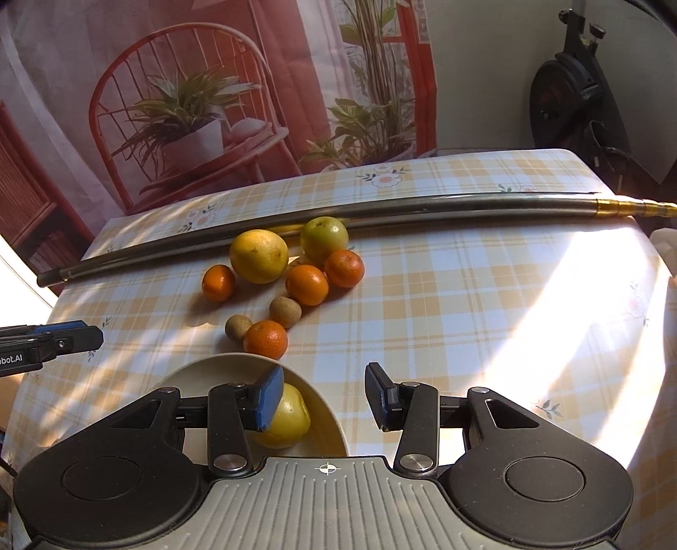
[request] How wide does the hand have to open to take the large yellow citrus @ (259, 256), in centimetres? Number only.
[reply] 5.9
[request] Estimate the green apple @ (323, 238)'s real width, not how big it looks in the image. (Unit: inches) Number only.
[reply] 2.0
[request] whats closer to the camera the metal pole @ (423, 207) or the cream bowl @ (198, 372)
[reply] cream bowl
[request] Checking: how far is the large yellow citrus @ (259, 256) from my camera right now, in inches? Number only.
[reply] 11.3
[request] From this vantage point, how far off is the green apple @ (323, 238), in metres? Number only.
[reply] 0.292
